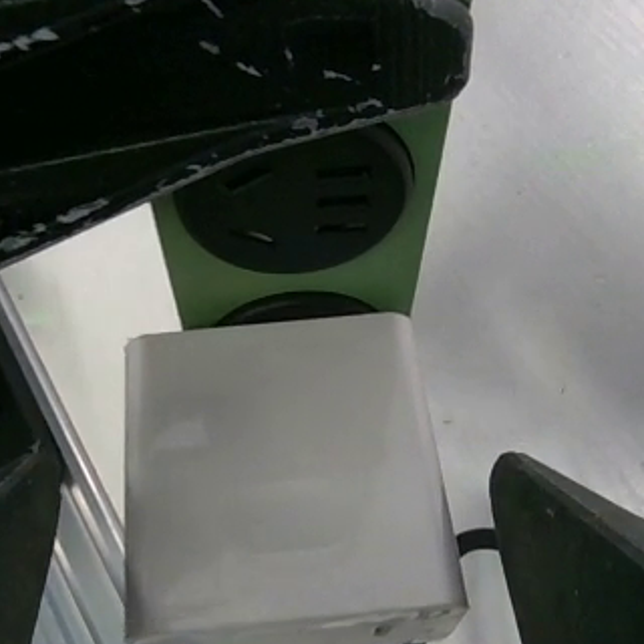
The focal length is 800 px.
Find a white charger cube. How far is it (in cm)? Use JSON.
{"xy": [290, 534], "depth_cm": 12.5}
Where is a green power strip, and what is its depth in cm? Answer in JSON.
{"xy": [210, 288], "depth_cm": 13.7}
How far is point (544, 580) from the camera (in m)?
0.120
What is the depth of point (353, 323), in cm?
14.0
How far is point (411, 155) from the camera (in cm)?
11.5
